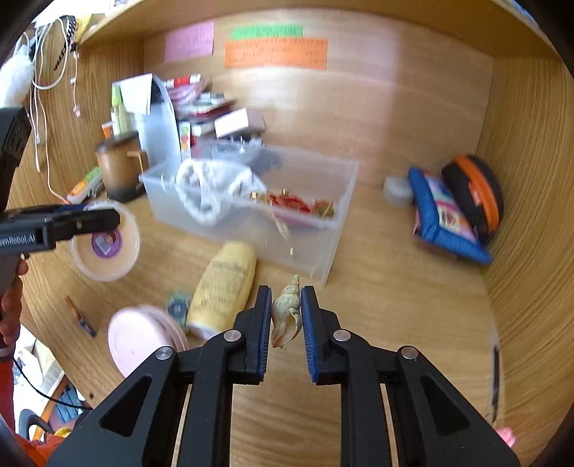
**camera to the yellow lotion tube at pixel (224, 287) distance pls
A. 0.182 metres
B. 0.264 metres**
A.

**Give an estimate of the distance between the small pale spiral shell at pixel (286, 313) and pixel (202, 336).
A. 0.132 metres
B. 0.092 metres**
B.

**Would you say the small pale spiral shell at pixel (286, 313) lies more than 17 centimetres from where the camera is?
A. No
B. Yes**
A.

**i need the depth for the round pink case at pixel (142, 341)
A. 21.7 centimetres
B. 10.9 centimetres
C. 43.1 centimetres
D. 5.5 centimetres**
B.

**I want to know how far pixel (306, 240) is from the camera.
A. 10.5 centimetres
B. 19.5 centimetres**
B.

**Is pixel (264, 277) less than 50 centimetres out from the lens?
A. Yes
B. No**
A.

